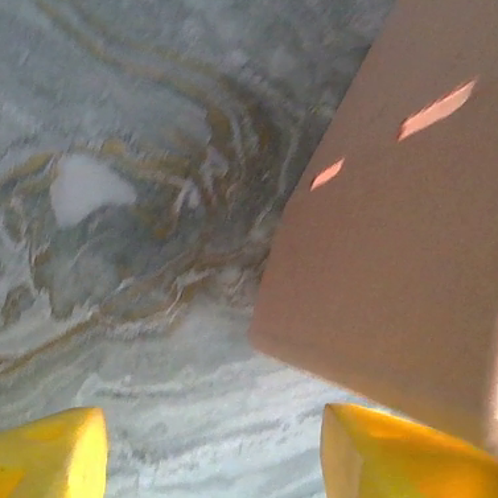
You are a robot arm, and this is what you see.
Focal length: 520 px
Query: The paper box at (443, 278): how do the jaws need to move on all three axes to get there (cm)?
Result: Right by 2.9 cm, up by 3.9 cm, back by 1.1 cm
